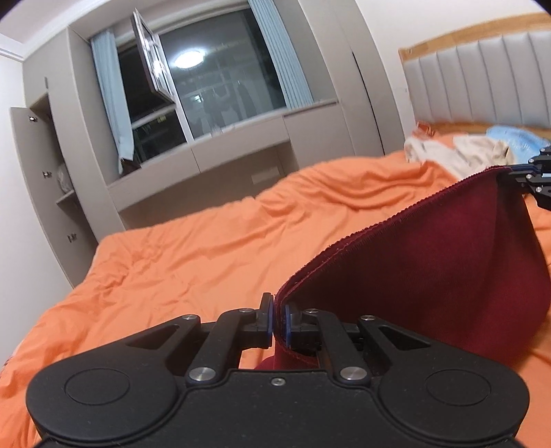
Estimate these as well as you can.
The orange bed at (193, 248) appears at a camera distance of 959 mm.
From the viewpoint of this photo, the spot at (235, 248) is 871 mm away.
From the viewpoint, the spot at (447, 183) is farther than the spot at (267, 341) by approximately 634 mm.
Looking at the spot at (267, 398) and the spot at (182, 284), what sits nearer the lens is the spot at (267, 398).
